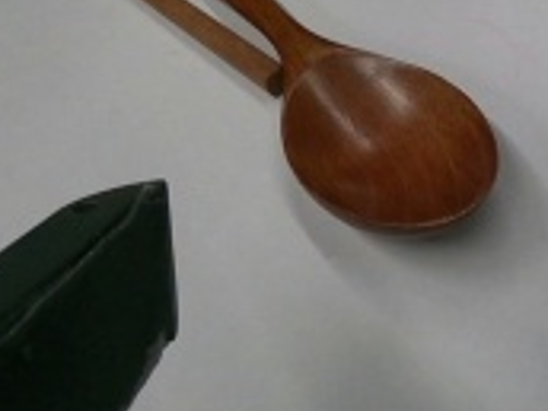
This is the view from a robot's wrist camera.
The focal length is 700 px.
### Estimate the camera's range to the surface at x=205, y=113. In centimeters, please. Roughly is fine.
About 19 cm from the camera.

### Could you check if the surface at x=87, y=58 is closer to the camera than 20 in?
yes

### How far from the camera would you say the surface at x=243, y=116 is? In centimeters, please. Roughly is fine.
Looks like 19 cm.

